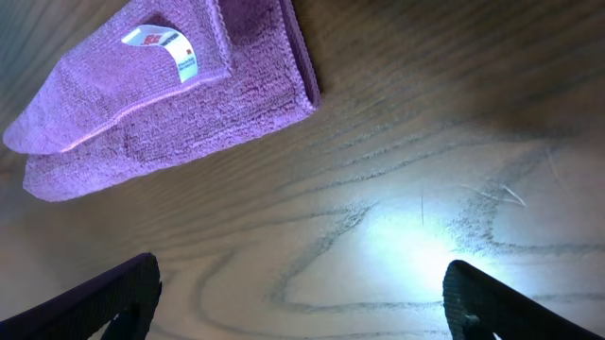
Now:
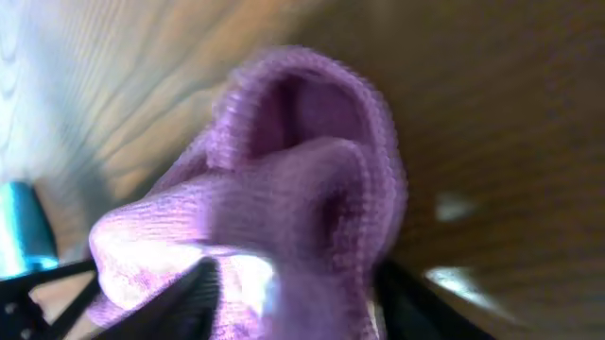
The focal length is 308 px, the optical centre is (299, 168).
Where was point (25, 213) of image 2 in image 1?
out of view
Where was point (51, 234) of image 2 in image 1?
out of view
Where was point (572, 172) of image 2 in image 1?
out of view
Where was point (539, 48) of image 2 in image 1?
out of view
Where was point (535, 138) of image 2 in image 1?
out of view
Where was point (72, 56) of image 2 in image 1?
out of view
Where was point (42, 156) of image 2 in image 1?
out of view
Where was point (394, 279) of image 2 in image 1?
on the gripper
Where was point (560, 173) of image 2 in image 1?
out of view
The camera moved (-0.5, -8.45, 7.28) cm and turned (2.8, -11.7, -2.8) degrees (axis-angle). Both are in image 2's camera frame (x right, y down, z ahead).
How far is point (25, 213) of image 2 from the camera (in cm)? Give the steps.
In image 1: out of view, so can't triangulate
Depth ≈ 41.3 cm
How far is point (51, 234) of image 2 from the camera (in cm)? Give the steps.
In image 1: out of view, so can't triangulate
Depth ≈ 42.5 cm
